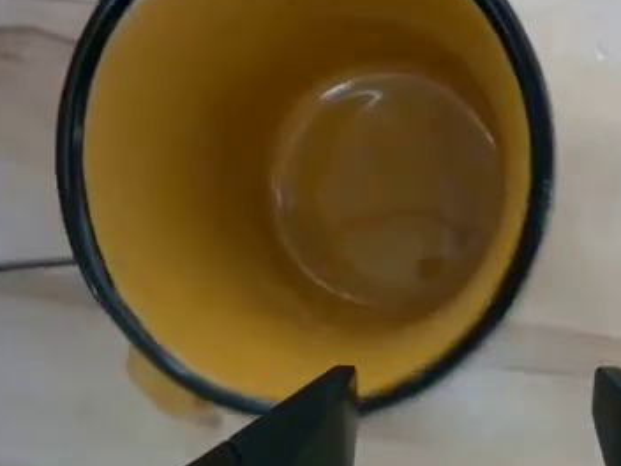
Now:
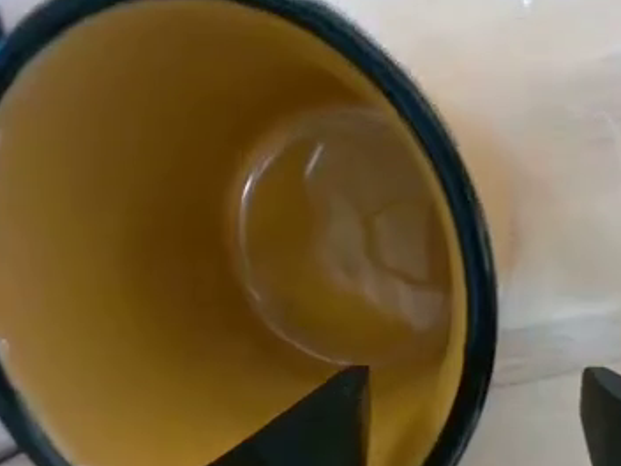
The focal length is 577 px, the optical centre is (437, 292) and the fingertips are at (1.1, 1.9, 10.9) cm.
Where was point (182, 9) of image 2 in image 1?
out of view
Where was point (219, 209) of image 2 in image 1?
[286, 117]
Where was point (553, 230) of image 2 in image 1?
[552, 247]
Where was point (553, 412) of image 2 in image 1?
[498, 400]
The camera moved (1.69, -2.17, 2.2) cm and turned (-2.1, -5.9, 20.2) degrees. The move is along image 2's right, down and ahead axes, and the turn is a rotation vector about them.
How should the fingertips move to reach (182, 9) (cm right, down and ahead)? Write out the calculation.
In image 1: out of view, so can't triangulate
Estimated depth ≈ 9.8 cm
Right of the camera = (x − centre x) × depth / focal length = (182 − 437) × 9.8 / 577 = -4.3 cm
Down from the camera = (y − centre y) × depth / focal length = (9 − 292) × 9.8 / 577 = -4.8 cm
From the fingertips = (right, down, depth) − fingertips = (-4.3, -4.8, 9.8) − (1.1, 1.9, 10.9) = (-5.4, -6.7, -1.1) cm
Is that point where the fingertips would close? no
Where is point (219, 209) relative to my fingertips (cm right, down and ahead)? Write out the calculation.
In image 1: (286, 117)
Lens distortion: small
Corrected for the turn = (286, 117) rotated by (2.1, 5.9, -20.2) degrees = (292, 151)
Parallax in x = 292 − 219 = 73 px
Pixels from centre = 292 − 437 = -145 px
Depth = (focal length × move right − pixels from centre × move ahead) / parallax = (577 × 1.69 − (-145) × 2.2) / 73 = (975.13 − (-319)) / 73 = 1294.13 / 73 = 17.7 cm
Right of the camera = (x − centre x) × depth / focal length = (219 − 437) × 17.7 / 577 = -6.7 cm
Down from the camera = (y − centre y) × depth / focal length = (209 − 292) × 17.7 / 577 = -2.5 cm
From the fingertips = (right, down, depth) − fingertips = (-6.7, -2.5, 17.7) − (1.1, 1.9, 10.9) = (-7.8, -4.4, 6.8) cm
Is that point where the fingertips would close? no
